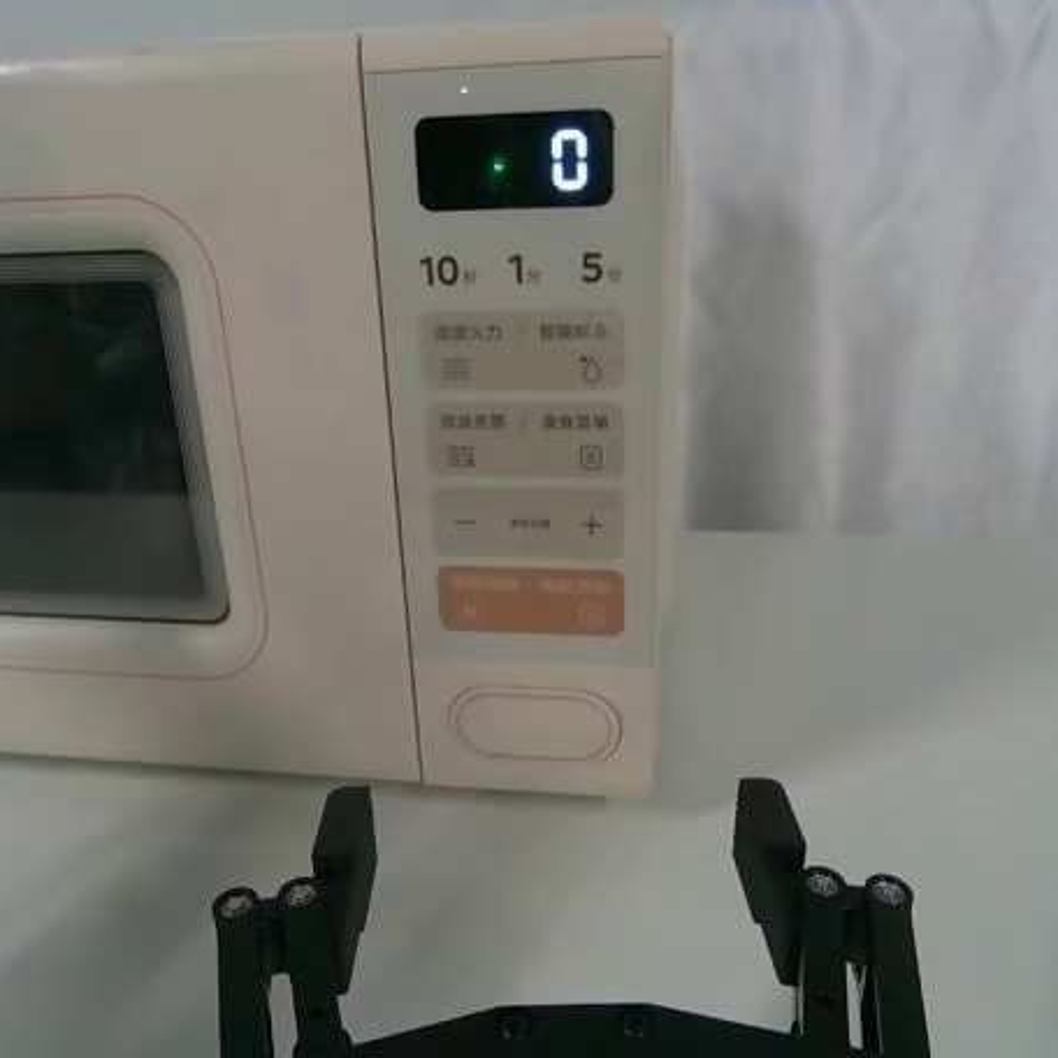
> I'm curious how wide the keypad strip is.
Approx. 0.022 meters.
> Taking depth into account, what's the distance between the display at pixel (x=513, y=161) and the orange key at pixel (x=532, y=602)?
Approx. 0.131 meters.
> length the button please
Approx. 0.057 meters.
